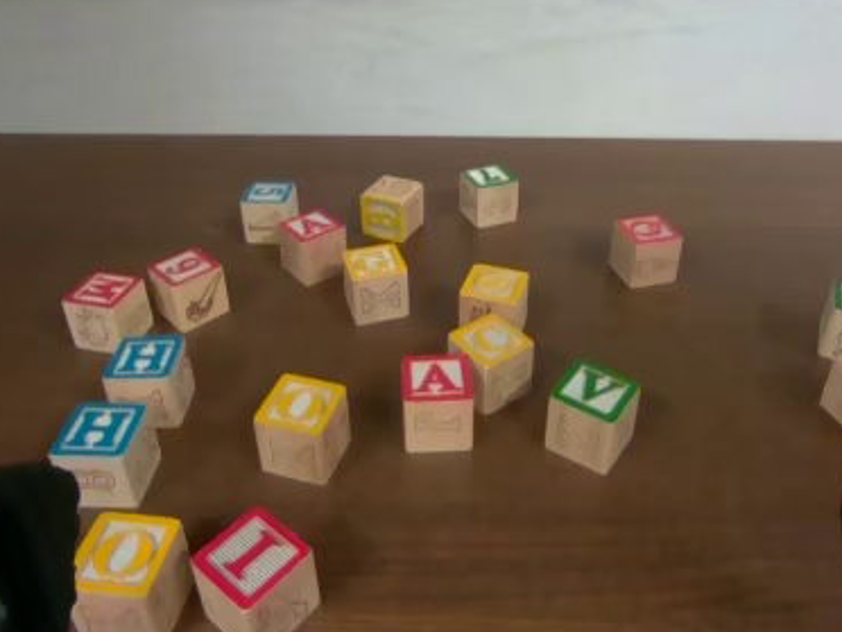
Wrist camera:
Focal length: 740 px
To reach the cube near column 304, row 417, which way would the yellow corner block near column 127, row 542 need to slide across the image, right or left?
A: left
B: right
B
Based on the image, is the cube near column 304, row 417 more than 0.09m across?
A: No
B: Yes
A
Image question: is the yellow corner block near column 127, row 542 up or down from the cube near column 304, row 417?
A: down
B: up
A
